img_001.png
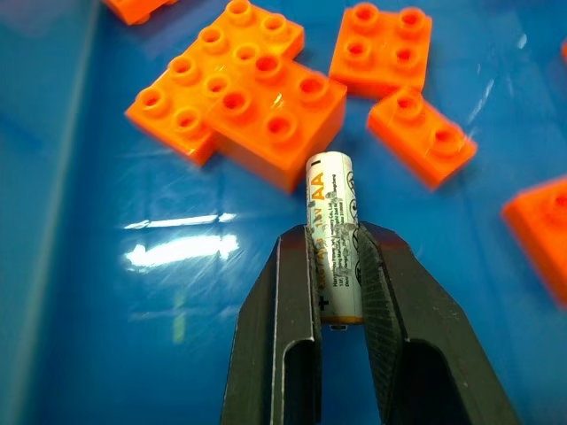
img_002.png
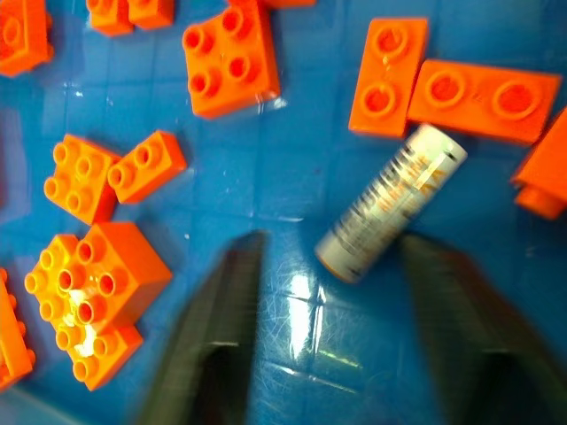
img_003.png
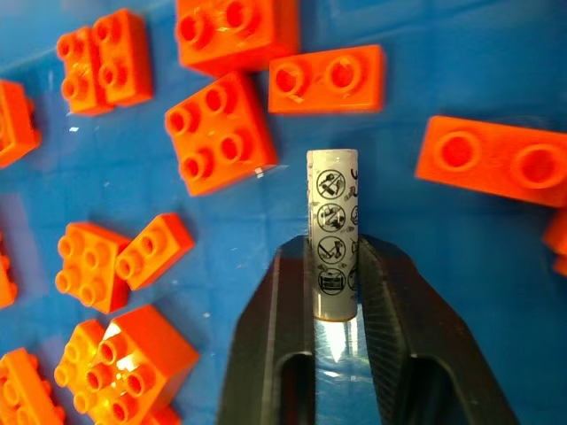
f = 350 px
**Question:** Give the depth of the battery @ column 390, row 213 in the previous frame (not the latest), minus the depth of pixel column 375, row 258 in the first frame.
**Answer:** 25 millimeters

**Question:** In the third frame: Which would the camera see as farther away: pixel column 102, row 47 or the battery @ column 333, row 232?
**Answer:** pixel column 102, row 47

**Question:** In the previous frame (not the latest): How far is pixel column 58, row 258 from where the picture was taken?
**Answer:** around 157 millimeters

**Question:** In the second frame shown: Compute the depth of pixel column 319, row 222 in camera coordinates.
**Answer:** around 118 millimeters

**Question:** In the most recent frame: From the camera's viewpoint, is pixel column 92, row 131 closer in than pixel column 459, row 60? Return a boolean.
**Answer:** false

